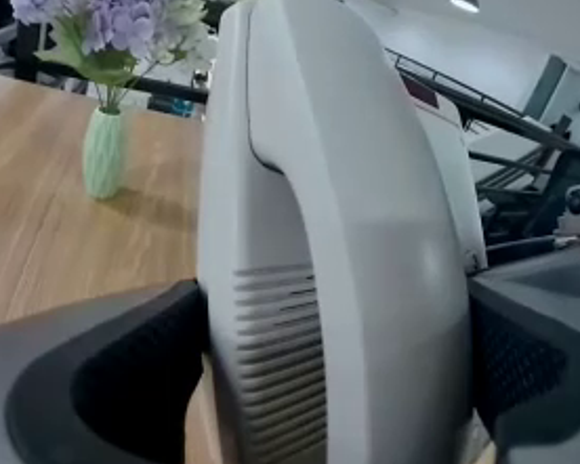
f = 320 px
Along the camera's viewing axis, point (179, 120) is 67 cm out.
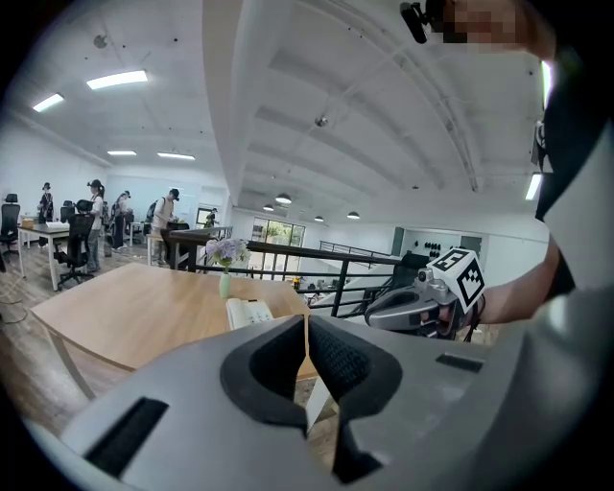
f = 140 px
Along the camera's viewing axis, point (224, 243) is 59 cm out.
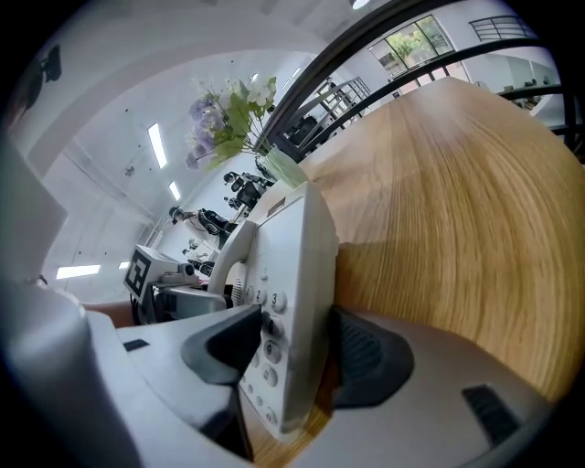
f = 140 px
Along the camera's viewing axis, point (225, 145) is 23 cm out.
